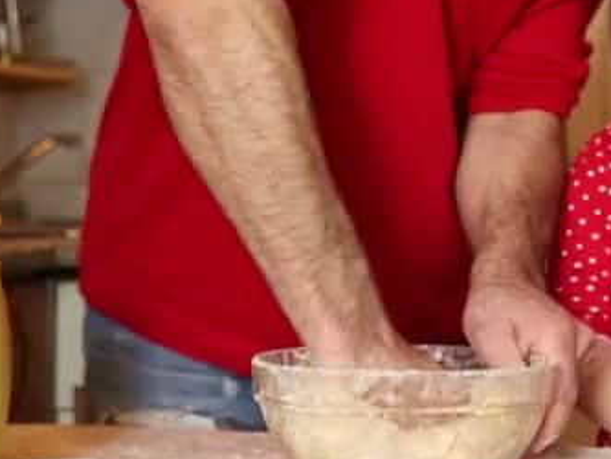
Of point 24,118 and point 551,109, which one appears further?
point 24,118

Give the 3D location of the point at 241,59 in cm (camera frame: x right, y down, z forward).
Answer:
(-5, -12, 103)

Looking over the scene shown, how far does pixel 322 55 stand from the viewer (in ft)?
4.19

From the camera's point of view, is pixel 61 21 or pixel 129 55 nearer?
pixel 129 55

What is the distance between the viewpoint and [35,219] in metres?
3.10

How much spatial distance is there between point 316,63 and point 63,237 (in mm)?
1293

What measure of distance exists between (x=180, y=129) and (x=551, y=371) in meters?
0.38

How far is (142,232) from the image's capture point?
1.37 m

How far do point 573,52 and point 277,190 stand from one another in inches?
19.1

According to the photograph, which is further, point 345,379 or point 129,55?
point 129,55

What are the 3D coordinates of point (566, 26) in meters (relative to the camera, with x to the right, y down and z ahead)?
(0.26, -0.20, 1.39)

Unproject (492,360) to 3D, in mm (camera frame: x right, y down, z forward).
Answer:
(132, 93, 1009)

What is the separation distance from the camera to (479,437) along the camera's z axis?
83cm

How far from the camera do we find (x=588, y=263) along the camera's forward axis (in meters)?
1.34

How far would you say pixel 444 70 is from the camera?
1302 mm

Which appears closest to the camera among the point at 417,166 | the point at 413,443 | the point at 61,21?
the point at 413,443

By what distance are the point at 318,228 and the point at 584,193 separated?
434 millimetres

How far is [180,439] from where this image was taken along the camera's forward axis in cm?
105

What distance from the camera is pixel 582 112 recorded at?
2303 mm

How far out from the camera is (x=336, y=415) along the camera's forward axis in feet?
2.68

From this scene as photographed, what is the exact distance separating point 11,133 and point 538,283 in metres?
2.17

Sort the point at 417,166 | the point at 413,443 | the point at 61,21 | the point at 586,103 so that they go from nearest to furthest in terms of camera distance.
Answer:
the point at 413,443 < the point at 417,166 < the point at 586,103 < the point at 61,21

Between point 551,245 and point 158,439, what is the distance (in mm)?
472
